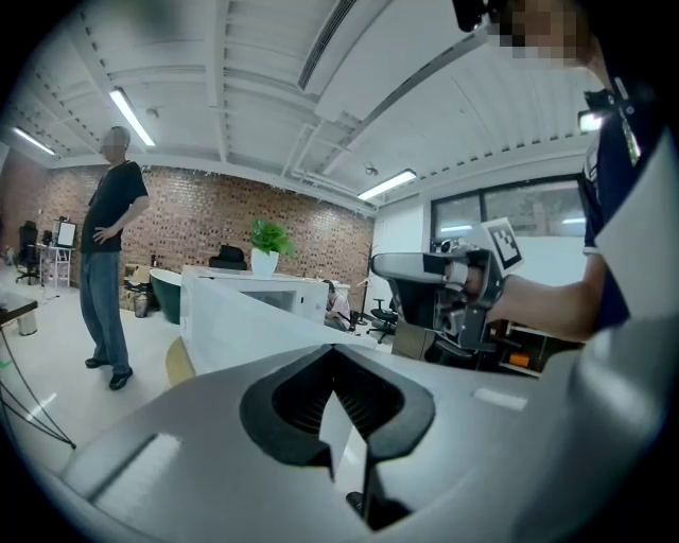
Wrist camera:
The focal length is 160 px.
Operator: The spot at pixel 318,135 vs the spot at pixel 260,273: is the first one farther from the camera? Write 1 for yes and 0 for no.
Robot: 1
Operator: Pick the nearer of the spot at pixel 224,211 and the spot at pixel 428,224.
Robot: The spot at pixel 224,211
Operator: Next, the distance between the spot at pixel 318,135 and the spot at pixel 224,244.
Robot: 234 cm
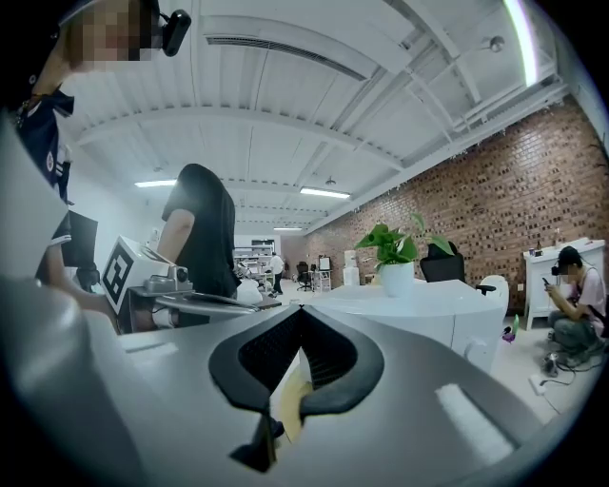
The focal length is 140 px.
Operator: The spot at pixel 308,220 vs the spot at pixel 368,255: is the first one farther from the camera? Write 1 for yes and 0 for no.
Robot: 1
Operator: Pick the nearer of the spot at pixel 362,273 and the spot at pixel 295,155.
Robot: The spot at pixel 295,155
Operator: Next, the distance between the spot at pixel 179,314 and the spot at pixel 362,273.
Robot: 392 cm
